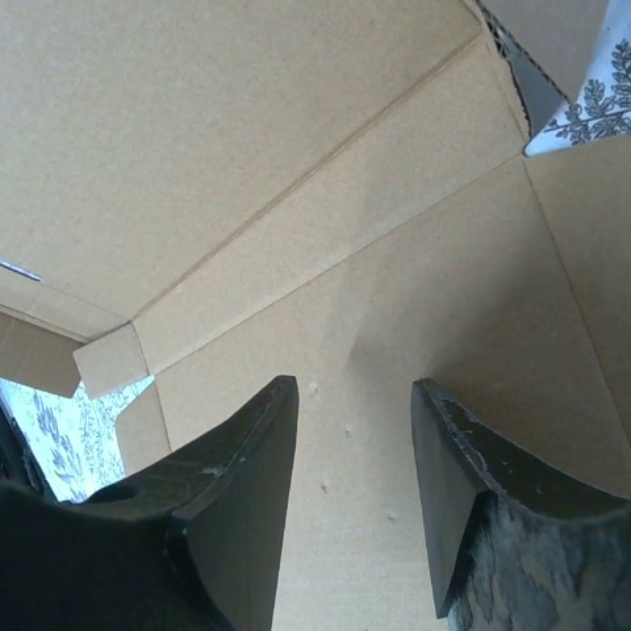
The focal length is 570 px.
- I need to center on the box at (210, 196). Shift left or right?
a: left
b: right
- a: left
